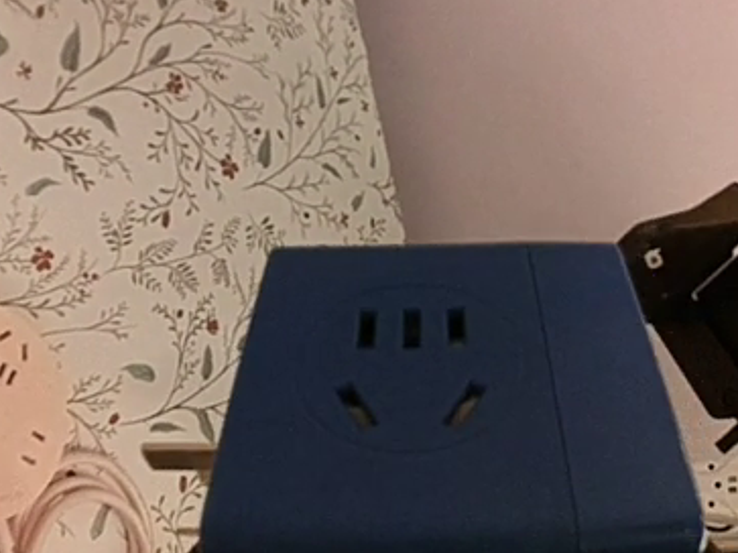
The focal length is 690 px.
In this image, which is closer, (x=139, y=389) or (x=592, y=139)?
(x=139, y=389)

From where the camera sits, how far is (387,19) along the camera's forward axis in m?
0.746

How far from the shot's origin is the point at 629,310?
97 mm

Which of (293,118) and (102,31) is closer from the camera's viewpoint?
(102,31)

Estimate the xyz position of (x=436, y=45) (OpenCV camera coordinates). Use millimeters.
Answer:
(72, -254, 732)

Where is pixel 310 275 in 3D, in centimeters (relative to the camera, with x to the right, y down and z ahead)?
(-0.9, 0.0, 11.0)

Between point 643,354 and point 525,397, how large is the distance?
18 mm

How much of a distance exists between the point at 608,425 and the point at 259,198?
467 millimetres

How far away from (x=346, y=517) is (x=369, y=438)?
1.2 centimetres

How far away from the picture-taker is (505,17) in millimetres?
690

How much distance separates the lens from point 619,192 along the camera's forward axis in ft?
2.276

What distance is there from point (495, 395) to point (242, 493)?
0.034 m

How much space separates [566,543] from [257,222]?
1.540ft

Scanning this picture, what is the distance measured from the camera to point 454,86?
0.736 meters

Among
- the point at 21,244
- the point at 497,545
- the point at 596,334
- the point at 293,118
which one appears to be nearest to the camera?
the point at 497,545

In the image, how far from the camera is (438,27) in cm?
72.4

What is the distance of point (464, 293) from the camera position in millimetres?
105

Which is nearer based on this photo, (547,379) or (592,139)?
(547,379)

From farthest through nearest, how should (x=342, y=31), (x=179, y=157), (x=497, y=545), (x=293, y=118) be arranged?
(x=342, y=31), (x=293, y=118), (x=179, y=157), (x=497, y=545)

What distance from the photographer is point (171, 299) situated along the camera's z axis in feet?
1.432

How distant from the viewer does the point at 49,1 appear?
35.3 centimetres

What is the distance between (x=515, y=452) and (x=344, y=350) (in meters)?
0.028

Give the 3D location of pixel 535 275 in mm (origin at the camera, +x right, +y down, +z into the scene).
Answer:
(26, 0, 106)
